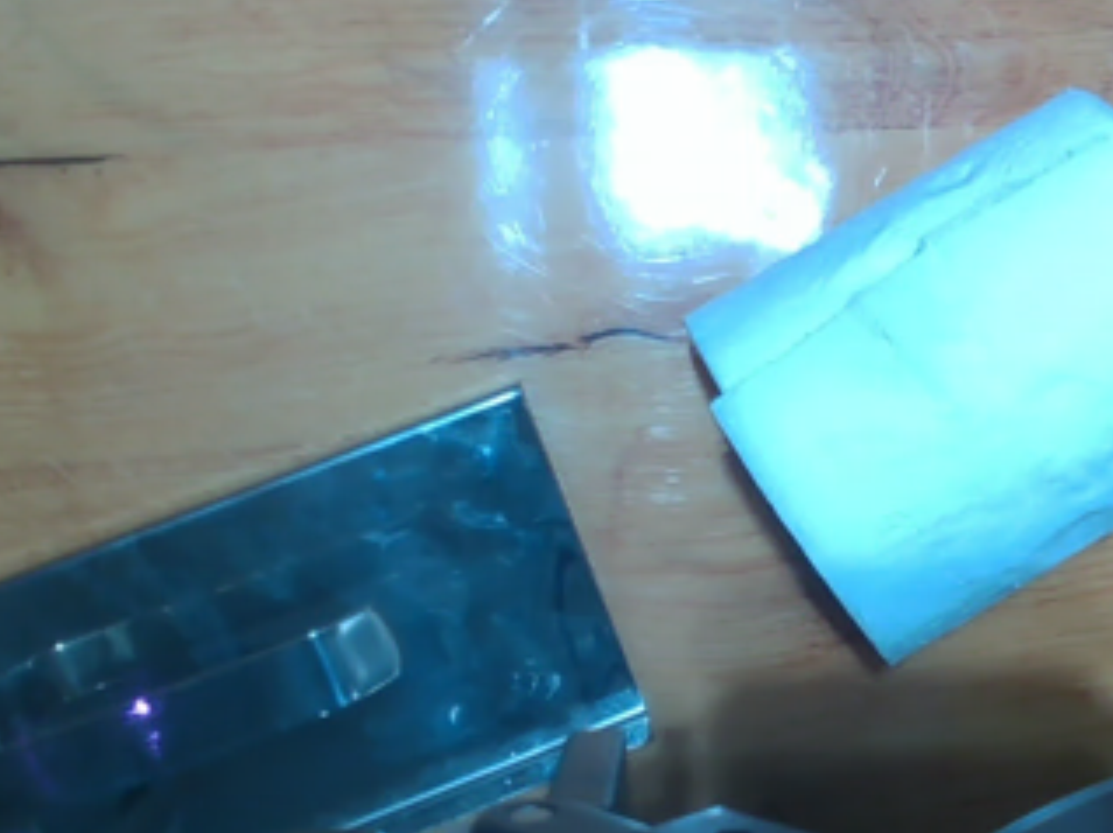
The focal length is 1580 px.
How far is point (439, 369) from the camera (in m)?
0.427
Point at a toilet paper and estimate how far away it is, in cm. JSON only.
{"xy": [995, 365], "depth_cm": 33.2}
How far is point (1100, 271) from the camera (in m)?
0.332
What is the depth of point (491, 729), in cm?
42.4
